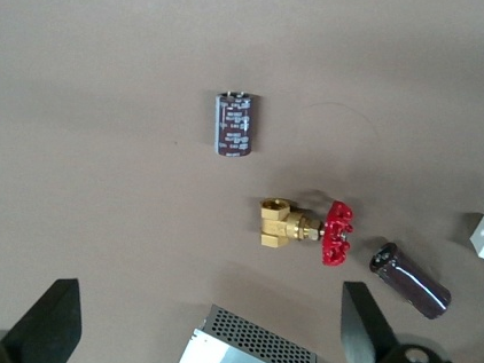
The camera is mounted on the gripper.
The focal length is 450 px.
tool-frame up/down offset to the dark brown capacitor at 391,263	Down by 5.2 centimetres
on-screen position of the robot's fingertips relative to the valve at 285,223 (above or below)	Below
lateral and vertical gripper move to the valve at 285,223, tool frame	Right by 4.7 centimetres, down by 2.4 centimetres
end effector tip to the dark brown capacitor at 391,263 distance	22.6 centimetres
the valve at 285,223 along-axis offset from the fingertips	19.2 centimetres
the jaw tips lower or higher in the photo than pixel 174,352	Higher
